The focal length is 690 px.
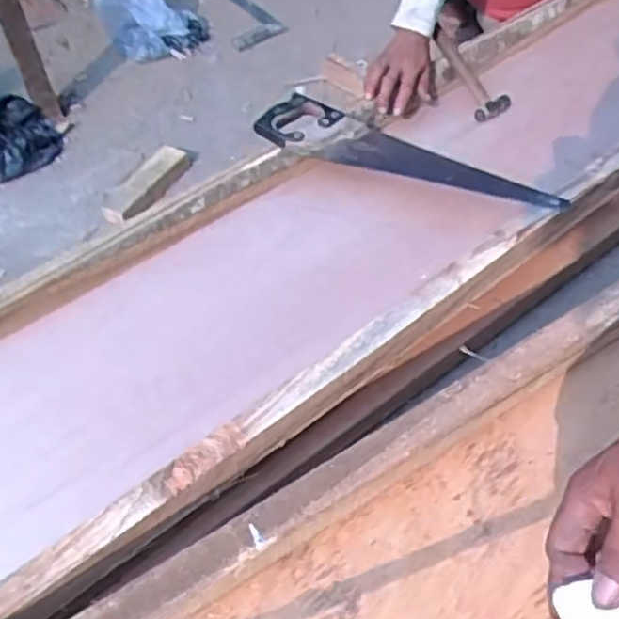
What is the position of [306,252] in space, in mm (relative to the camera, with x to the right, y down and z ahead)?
(-6, -86, 1043)

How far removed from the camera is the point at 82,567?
70.6 cm

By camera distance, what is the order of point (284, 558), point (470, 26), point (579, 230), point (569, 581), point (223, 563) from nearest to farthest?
point (569, 581), point (223, 563), point (284, 558), point (579, 230), point (470, 26)

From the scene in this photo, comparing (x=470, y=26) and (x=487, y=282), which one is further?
(x=470, y=26)

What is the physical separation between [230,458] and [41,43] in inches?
58.11

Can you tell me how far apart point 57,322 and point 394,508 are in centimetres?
54.8

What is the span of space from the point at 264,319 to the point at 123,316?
20.1 cm

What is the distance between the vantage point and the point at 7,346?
90.9cm

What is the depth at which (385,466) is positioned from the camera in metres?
0.639

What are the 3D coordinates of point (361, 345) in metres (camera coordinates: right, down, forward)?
(0.067, 0.047, 0.890)

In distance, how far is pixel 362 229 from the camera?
1.063m

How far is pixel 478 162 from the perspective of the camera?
1229 mm

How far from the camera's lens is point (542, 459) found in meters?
0.704

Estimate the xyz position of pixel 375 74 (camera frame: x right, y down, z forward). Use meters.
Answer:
(0.111, -0.396, 1.179)

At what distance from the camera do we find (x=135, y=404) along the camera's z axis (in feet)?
2.960

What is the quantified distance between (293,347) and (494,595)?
434 millimetres

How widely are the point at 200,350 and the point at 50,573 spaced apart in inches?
14.01

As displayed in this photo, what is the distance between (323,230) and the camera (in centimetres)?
107.1

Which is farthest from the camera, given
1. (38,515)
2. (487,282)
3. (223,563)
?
(487,282)

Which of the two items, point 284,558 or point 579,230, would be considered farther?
point 579,230

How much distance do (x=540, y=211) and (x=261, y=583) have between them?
2.284 ft

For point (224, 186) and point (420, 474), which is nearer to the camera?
point (420, 474)

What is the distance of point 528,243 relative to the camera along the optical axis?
1.045 metres
